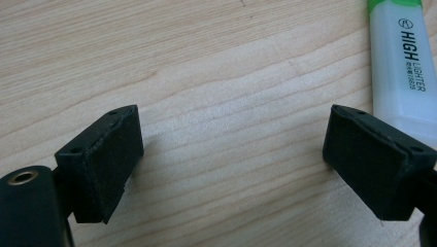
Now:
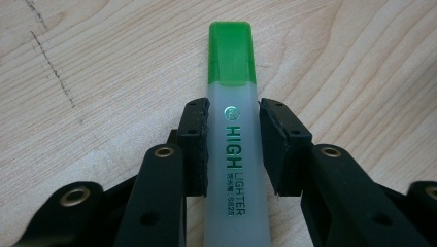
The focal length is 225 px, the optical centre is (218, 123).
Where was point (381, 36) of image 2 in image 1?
out of view
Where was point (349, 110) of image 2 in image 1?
out of view
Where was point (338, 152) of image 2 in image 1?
on the gripper
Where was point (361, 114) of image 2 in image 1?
out of view
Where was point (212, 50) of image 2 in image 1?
out of view
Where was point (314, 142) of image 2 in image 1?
out of view
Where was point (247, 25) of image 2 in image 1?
out of view
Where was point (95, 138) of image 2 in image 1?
[264, 30]
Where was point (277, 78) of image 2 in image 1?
[427, 17]
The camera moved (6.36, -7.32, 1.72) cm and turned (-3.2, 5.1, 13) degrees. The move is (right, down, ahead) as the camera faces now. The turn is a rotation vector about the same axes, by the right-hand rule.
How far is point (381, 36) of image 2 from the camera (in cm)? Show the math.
Match in image 1: out of view, so can't triangulate
Depth by eye ≈ 13.6 cm
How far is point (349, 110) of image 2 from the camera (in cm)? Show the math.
Match in image 1: out of view, so can't triangulate
Depth by eye ≈ 11.7 cm
